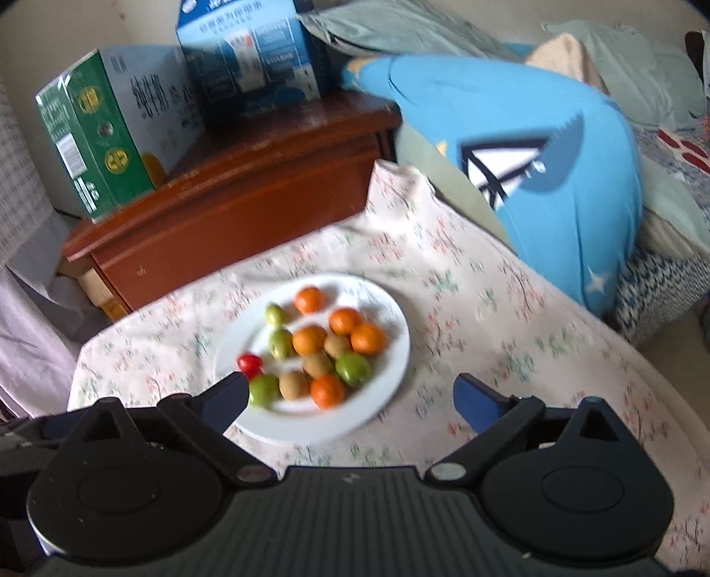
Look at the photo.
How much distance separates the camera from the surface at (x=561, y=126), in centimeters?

Estimated at 15.4 cm.

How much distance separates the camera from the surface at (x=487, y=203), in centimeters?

Estimated at 26.4 cm.

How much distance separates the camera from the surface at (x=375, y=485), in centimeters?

Estimated at 5.4 cm.

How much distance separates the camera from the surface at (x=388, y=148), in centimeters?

Estimated at 41.2 cm.

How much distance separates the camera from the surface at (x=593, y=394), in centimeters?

Estimated at 20.6 cm.

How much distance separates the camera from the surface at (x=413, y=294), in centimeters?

Estimated at 36.3 cm.

